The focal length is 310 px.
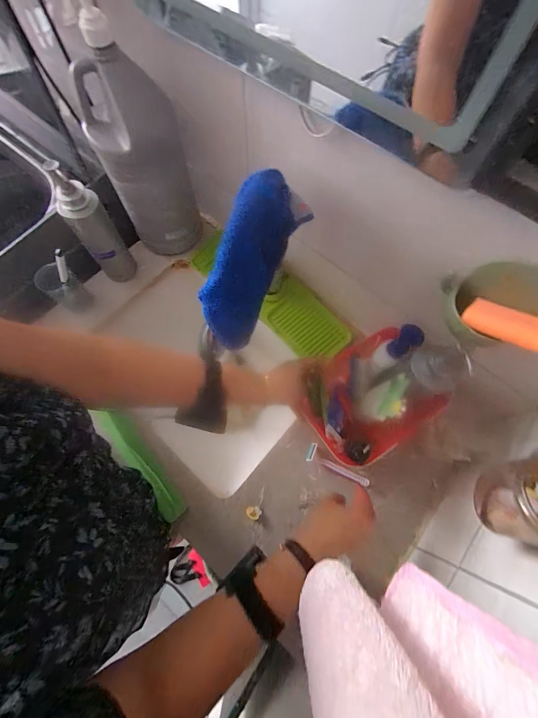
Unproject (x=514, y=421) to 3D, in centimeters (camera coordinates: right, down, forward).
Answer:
(37.3, 9.5, 46.4)

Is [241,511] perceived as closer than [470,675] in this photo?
No

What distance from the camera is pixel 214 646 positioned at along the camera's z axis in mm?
327

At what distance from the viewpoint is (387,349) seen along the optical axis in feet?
1.599

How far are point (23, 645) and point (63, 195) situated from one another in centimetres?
54.6

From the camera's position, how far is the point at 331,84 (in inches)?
12.12

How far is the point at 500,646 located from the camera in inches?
5.55

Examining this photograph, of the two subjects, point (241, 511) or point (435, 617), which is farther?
point (241, 511)

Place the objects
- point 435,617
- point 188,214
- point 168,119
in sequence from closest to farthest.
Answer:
point 435,617 → point 168,119 → point 188,214

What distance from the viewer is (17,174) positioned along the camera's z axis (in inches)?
27.69

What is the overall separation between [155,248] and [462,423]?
2.256 ft

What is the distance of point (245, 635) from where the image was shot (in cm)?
33.9

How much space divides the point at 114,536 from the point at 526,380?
0.557 metres

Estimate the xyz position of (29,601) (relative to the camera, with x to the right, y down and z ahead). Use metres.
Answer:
(-0.145, 0.147, 0.186)

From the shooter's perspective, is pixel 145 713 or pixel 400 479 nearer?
pixel 145 713

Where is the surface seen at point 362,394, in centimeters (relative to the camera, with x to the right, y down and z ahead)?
(15.5, 5.9, 50.4)

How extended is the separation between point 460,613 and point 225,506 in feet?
1.416

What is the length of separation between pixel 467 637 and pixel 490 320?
1.027 ft

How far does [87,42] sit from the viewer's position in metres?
0.386

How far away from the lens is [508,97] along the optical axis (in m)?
0.225

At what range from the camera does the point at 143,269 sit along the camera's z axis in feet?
2.269

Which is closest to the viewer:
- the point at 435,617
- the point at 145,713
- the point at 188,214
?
the point at 435,617

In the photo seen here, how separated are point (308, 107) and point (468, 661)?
0.476 m
